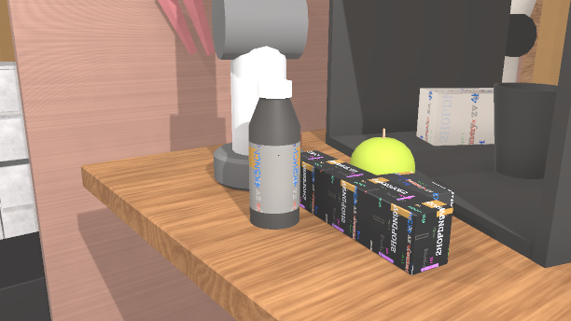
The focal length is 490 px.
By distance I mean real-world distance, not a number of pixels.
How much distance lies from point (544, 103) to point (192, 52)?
0.65m

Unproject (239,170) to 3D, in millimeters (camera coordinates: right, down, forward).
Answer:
(-49, 10, 534)

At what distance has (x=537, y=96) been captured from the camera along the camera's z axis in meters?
0.51

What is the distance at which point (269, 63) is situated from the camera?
0.53 m

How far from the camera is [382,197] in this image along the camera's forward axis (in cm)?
38.1

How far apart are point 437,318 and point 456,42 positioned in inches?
22.72

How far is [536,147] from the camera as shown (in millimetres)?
526

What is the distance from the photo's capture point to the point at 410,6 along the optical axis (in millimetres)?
730

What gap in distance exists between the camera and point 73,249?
927 millimetres

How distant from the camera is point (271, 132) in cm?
41.8

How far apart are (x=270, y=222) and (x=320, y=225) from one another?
0.05 m

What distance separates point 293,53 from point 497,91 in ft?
0.76

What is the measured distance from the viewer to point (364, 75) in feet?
2.41

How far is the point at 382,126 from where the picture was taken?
76.7cm

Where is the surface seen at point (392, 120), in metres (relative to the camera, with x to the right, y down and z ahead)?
(0.169, -0.063, 0.770)

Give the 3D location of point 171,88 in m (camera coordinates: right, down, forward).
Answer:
(-0.218, -0.139, 0.968)
